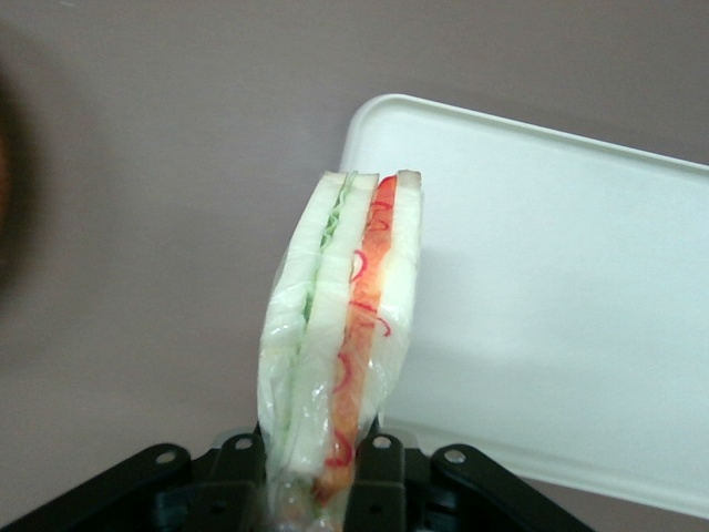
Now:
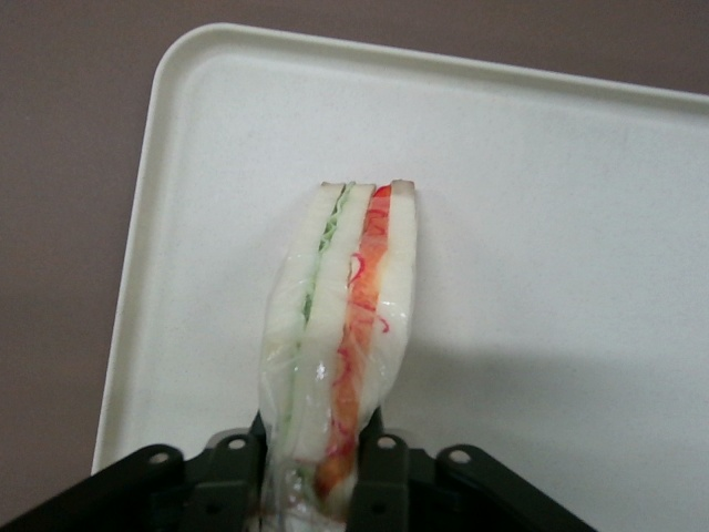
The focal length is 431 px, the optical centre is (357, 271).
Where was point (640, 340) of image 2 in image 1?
[642, 312]
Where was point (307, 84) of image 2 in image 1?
[447, 135]
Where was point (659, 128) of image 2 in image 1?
[666, 180]
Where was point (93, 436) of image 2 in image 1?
hidden
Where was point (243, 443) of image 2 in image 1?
on the gripper
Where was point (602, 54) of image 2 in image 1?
[634, 130]
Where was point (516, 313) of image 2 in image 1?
[567, 290]
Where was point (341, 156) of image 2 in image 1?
[465, 184]
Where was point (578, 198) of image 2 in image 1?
[612, 221]
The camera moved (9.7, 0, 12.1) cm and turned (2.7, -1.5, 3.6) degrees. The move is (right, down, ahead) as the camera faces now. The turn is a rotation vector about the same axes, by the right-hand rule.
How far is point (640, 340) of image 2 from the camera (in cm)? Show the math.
Match in image 1: (642, 312)
Lens distortion: small
Without the rotation = (642, 312) rotated by (-2.7, 1.5, -3.6) degrees = (663, 315)
Parallax in y = 315 − 340 = -25 px
Pixels from centre = 315 − 271 = 44 px
Depth = (focal length × move down − pixels from centre × move ahead) / parallax = (431 × 0 − 44 × 12.1) / (-25) = (0 − 532.4) / (-25) = -532.4 / (-25) = 21.3 cm
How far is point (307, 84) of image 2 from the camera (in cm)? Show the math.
Match in image 1: (447, 135)
Lens distortion: small
Without the rotation = (447, 135) rotated by (-2.7, 1.5, -3.6) degrees = (449, 151)
Parallax in x = 449 − 307 = 142 px
Pixels from centre = 449 − 357 = 92 px
Depth = (focal length × move right − pixels from centre × move ahead) / parallax = (431 × 9.7 − 92 × 12.1) / 142 = (4180.7 − 1113.2) / 142 = 3067.5 / 142 = 21.6 cm
